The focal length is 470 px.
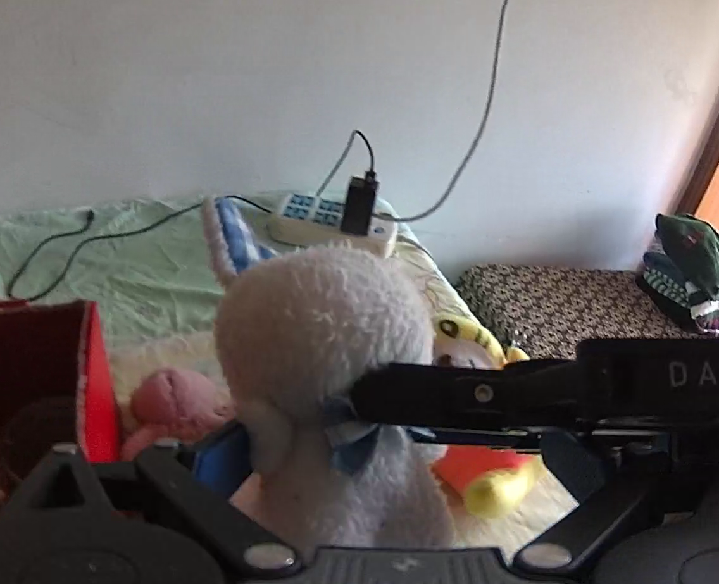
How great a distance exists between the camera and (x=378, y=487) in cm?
12.4

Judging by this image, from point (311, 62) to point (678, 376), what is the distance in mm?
649

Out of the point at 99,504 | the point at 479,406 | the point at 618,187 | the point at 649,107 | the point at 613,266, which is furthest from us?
the point at 613,266

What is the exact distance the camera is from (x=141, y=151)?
0.604 m

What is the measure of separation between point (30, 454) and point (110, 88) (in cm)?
48.1

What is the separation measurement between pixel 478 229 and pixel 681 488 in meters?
0.876

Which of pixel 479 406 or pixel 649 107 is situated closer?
pixel 479 406

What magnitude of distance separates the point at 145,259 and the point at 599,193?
3.077 ft

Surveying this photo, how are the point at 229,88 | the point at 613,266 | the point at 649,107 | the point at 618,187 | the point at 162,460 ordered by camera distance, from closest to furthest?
the point at 162,460 < the point at 229,88 < the point at 649,107 < the point at 618,187 < the point at 613,266

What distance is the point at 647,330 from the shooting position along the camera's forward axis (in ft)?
2.795

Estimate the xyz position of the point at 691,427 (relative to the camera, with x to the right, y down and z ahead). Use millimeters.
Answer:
(74, 31, 84)

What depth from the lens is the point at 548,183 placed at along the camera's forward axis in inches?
35.66

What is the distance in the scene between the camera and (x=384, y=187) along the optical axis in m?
0.787

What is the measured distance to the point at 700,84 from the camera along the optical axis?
0.873m

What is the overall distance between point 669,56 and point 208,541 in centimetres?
116.5

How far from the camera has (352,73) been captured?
64.5cm

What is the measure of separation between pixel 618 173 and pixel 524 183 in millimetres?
284

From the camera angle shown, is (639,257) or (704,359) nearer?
(704,359)

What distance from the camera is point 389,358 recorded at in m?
0.127

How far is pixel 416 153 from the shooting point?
30.23 inches

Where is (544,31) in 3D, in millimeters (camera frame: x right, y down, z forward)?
(310, -460, 690)

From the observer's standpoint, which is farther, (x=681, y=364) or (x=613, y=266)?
(x=613, y=266)

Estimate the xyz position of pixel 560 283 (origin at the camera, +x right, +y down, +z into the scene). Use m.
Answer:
(0.420, -0.020, 0.930)
